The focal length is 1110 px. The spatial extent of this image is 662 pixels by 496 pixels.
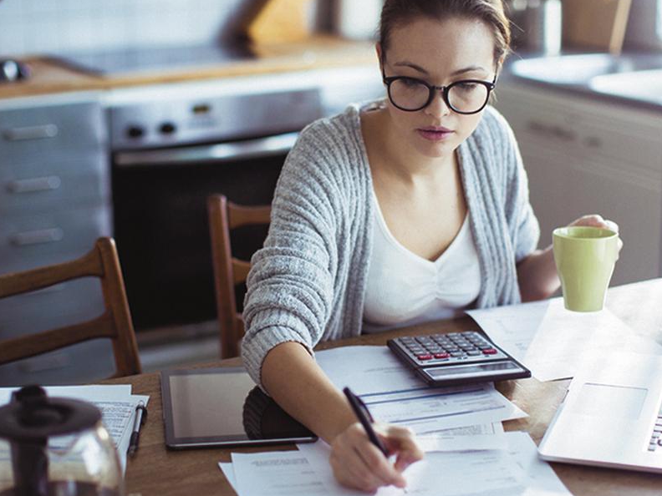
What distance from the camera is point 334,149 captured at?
1718 millimetres

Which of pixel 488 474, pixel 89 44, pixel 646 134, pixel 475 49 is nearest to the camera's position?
pixel 488 474

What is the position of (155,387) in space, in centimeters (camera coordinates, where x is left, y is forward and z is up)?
(23, 145, -18)

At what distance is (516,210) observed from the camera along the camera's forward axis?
6.23 ft

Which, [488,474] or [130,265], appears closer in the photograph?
[488,474]

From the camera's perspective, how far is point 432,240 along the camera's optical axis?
5.90 feet

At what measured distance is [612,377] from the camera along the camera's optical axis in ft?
4.70

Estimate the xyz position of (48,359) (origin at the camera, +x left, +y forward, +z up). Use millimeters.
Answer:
(809, 3186, -320)

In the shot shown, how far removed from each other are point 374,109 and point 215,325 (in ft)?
5.90

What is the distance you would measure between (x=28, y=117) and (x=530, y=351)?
1902 mm

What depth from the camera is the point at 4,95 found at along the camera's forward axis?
2.97 m

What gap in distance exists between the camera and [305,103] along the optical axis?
339cm

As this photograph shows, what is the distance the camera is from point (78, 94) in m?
3.08

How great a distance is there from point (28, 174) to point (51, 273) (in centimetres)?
146

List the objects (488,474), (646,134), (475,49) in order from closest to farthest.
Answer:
(488,474) < (475,49) < (646,134)

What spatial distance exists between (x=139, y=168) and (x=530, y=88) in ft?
3.87

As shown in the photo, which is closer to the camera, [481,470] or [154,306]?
[481,470]

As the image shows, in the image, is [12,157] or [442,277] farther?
[12,157]

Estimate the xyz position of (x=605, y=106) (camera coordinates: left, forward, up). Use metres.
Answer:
(-0.74, 3.03, 0.38)

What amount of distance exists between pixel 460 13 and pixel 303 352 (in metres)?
0.55

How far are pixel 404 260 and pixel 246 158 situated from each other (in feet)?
5.37

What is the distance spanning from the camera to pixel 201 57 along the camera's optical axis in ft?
11.4

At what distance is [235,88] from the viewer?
10.8 feet
